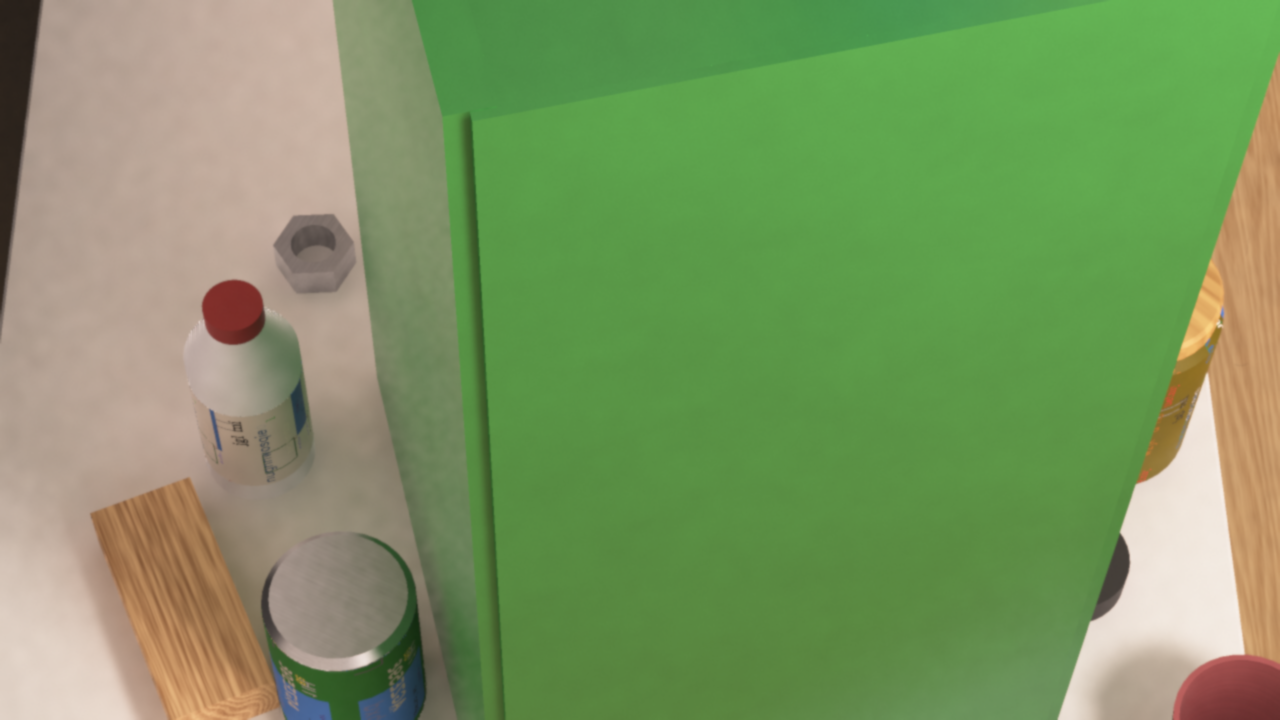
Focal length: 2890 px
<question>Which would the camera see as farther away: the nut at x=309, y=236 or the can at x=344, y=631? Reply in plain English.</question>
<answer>The nut, I'd say.</answer>
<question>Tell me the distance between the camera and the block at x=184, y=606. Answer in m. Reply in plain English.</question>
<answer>About 1.46 m from the camera.</answer>
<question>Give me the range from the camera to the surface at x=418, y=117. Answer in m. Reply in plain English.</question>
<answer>About 0.96 m from the camera.</answer>
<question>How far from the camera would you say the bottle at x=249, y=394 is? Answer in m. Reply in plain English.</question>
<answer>Its depth is about 1.44 m.</answer>
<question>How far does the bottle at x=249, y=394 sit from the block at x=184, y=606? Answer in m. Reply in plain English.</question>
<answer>Approximately 0.11 m.</answer>
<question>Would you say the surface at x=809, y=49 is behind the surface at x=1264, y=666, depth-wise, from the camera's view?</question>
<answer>nope</answer>
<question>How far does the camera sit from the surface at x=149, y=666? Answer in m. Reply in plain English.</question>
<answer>Its depth is about 1.44 m.</answer>
